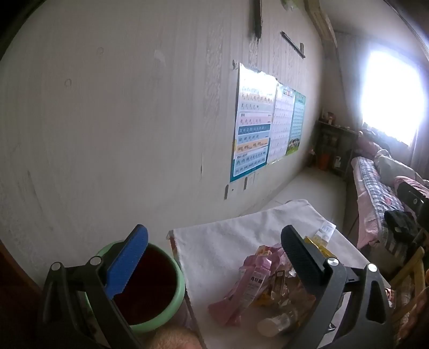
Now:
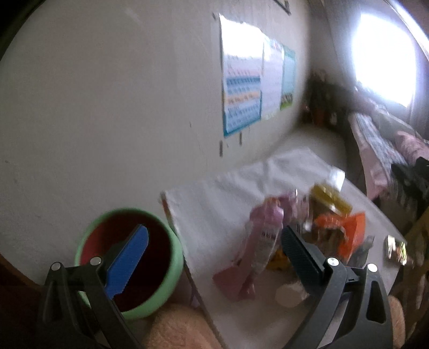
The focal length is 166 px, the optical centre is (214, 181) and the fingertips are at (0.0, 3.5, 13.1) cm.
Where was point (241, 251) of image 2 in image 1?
[233, 290]
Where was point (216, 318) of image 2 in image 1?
[207, 338]
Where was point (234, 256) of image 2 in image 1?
[227, 293]
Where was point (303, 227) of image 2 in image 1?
[289, 273]
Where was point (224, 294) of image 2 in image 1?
[216, 321]
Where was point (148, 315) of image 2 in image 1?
[149, 331]
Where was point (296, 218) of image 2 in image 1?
[284, 266]
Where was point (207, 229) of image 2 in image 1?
[207, 268]
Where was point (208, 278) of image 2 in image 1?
[204, 307]
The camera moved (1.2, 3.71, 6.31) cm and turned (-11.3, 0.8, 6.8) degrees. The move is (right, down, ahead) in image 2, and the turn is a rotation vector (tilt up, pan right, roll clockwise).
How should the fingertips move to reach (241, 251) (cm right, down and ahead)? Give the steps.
In image 1: (233, 290)
Lens distortion: too large to triangulate
Estimated depth ≈ 22.0 cm
Right of the camera ≈ 3.8 cm
Down from the camera ≈ 10.1 cm
Offset = (right, down, depth) − fingertips = (3.8, 10.1, 22.0) − (0.0, 3.5, 13.1) = (3.8, 6.6, 8.9) cm
Would the fingertips close on that exact spot? no
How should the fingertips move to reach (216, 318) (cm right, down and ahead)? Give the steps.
In image 1: (207, 338)
Lens distortion: too large to triangulate
Estimated depth ≈ 18.6 cm
Right of the camera ≈ 0.3 cm
Down from the camera ≈ 20.7 cm
Offset = (right, down, depth) − fingertips = (0.3, 20.7, 18.6) − (0.0, 3.5, 13.1) = (0.3, 17.2, 5.5) cm
Would the fingertips close on that exact spot? no
